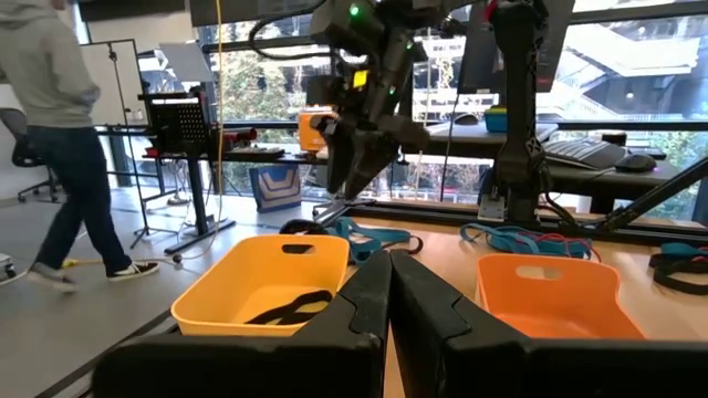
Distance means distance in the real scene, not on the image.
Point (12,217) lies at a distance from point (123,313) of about 2.53 meters.
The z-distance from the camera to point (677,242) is 0.59 meters.
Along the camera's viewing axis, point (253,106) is 3.77 meters out.
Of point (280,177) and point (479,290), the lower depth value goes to point (479,290).
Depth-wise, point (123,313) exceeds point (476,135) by 0.78 meters.
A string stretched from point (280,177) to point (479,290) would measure 3.28 meters.
